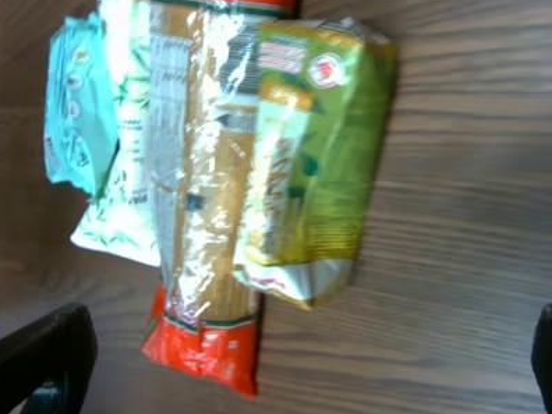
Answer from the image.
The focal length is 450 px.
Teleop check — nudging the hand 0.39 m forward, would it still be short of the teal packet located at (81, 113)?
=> no
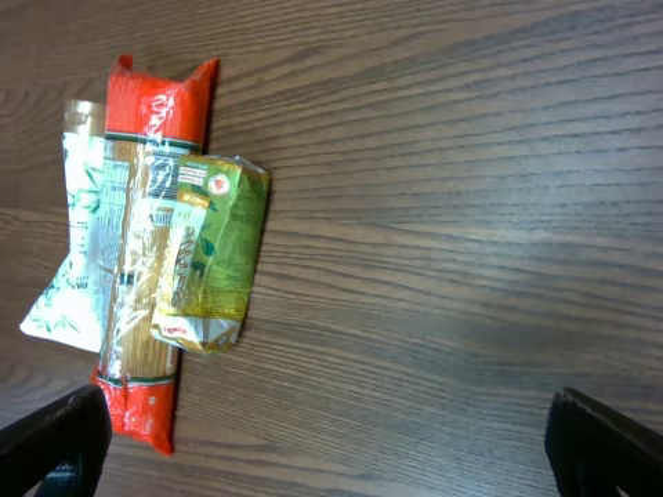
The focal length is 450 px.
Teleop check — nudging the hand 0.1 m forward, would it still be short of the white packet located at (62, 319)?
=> yes
